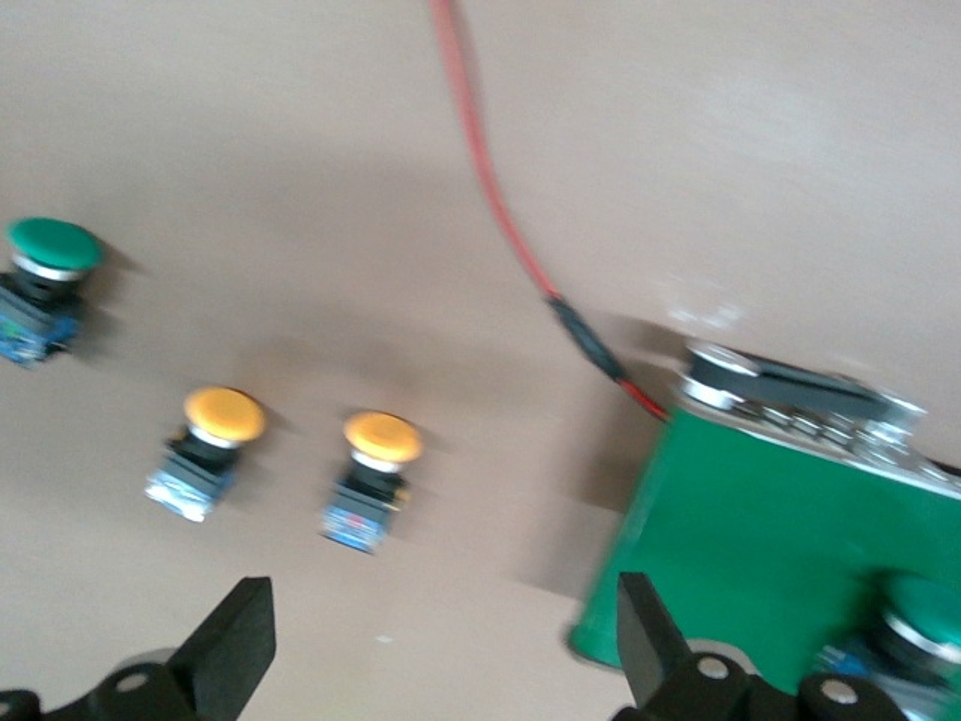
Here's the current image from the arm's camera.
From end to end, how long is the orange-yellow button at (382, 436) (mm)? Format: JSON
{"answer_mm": 43}
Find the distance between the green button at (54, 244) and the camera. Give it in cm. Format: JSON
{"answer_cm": 29.9}
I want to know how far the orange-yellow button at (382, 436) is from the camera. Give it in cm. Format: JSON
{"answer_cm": 32.2}
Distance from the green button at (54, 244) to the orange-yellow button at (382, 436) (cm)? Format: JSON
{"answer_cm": 19.7}
